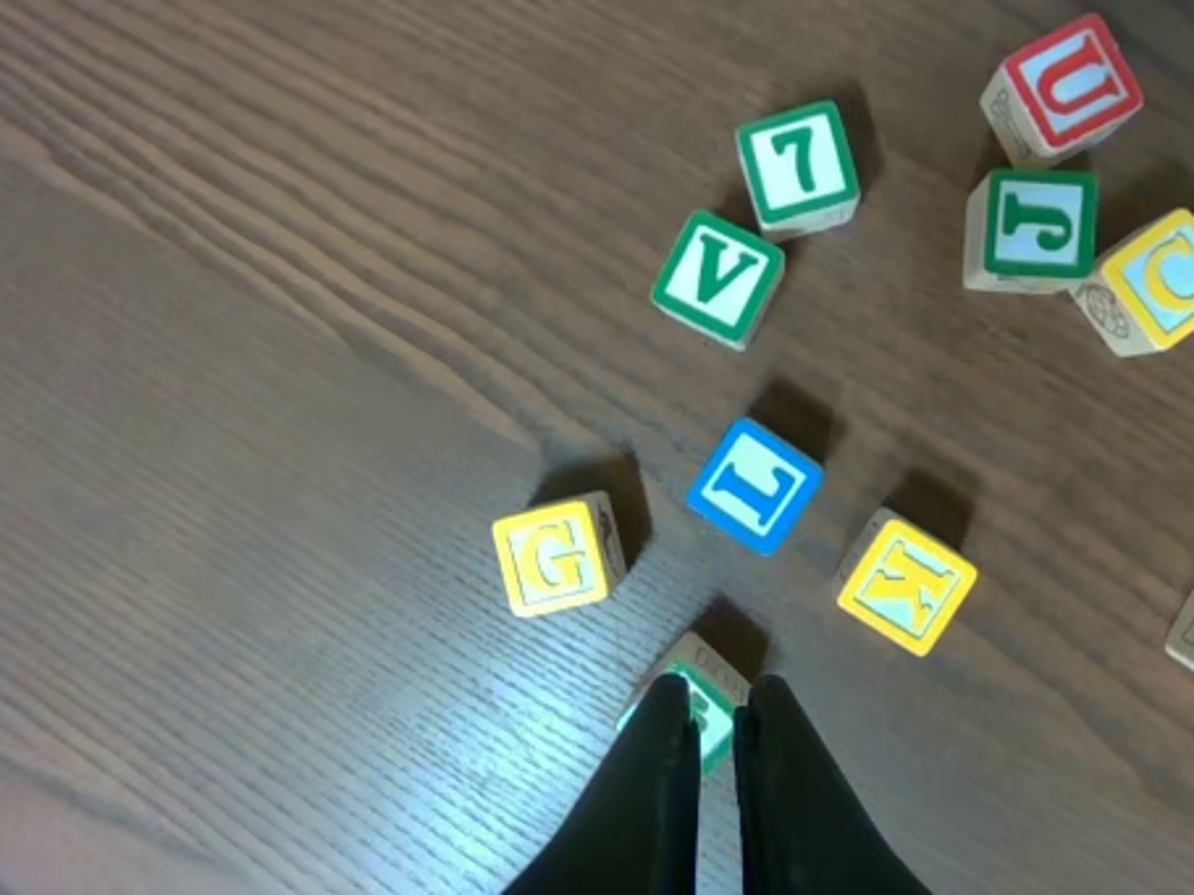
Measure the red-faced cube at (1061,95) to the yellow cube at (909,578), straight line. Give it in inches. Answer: 5.6
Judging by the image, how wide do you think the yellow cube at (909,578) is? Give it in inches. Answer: 1.3
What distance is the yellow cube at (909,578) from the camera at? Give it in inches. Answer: 9.6
